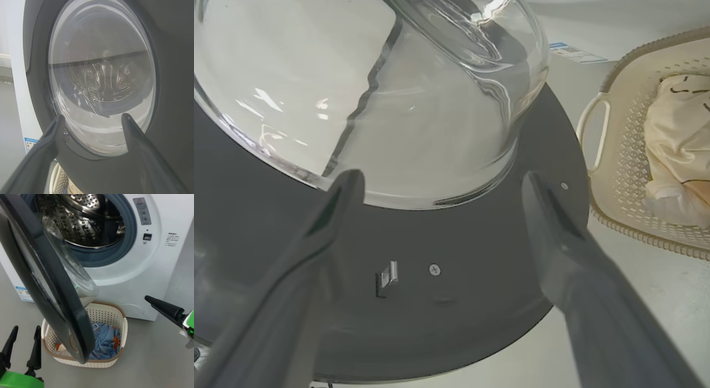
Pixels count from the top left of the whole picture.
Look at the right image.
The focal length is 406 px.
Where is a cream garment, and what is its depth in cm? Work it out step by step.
Pixel: (697, 133)
Endpoints: (702, 75), (708, 228)
Size in pixels = √((708 − 702)² + (228 − 75)²) = 153 px
True size ≈ 18.3 cm
Distance = focal length × true size ÷ size in pixels = 406 × 18.3 ÷ 153 = 48.6 cm
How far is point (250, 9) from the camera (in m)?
0.248
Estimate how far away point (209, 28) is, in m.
0.247
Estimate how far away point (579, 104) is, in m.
0.768
